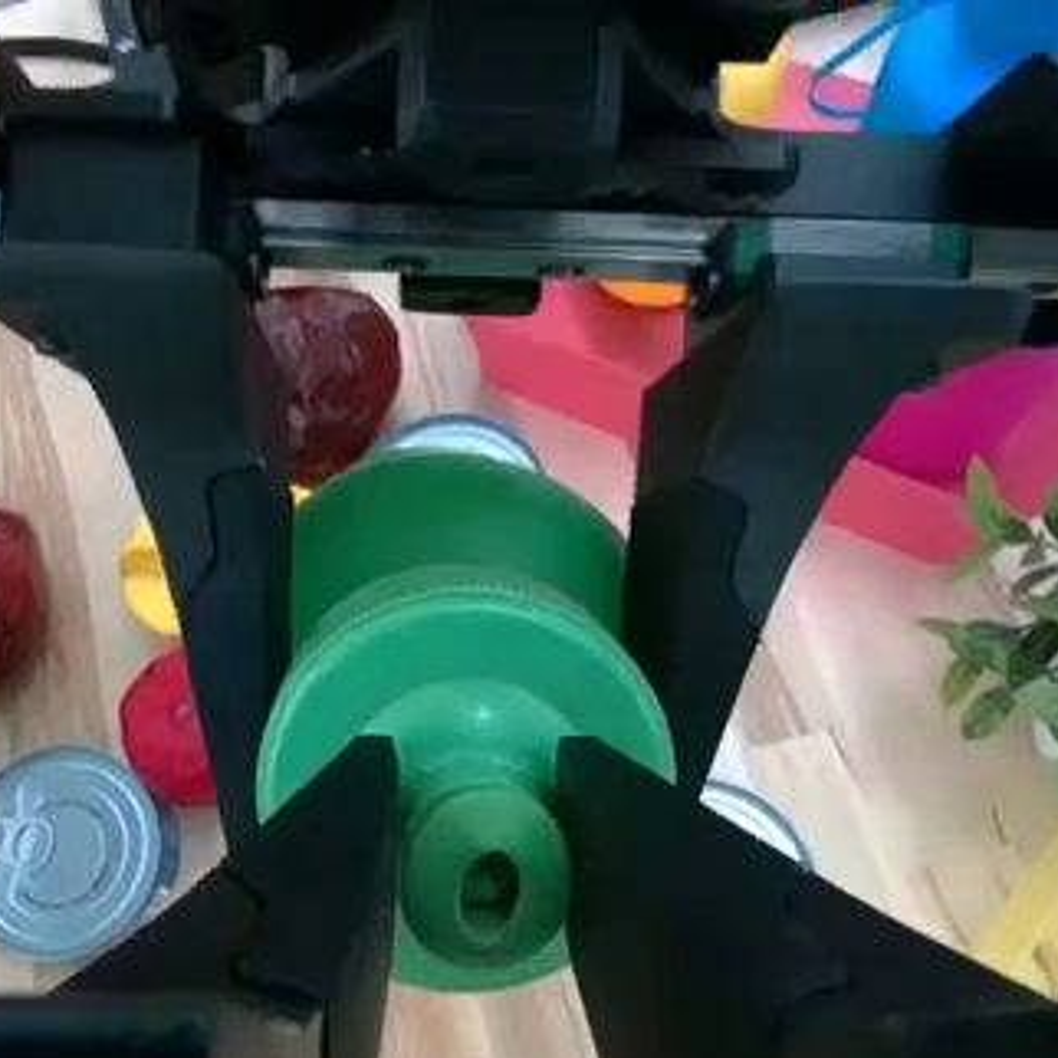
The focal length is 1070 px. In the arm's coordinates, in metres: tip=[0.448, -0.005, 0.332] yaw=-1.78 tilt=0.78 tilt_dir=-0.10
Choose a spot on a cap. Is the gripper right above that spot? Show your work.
Cap: pixel (481, 790)
Where the gripper would land: (479, 777)
Offset right in the image ≈ 0.001 m
Offset up in the image ≈ -0.004 m
Image right, in the arm's axes = (cos(yaw), sin(yaw)) = (cos(-1.78), sin(-1.78)) = (-0.208, -0.978)
Image up, in the arm's axes = (-sin(yaw), cos(yaw)) = (0.978, -0.208)
Move = offset right × image right + offset up × image up = 0.001 × (-0.208, -0.978) + (-0.004) × (0.978, -0.208) = (-0.004, 0.000) m
New position = tip + move = (0.448, -0.005) + (-0.004, 0.000) = (0.444, -0.005) m
Distance to move = √((-0.004)² + 0.000²) = 0.004 m
Lined up (within 0.02 m)? 0.004 < 0.02, so yes
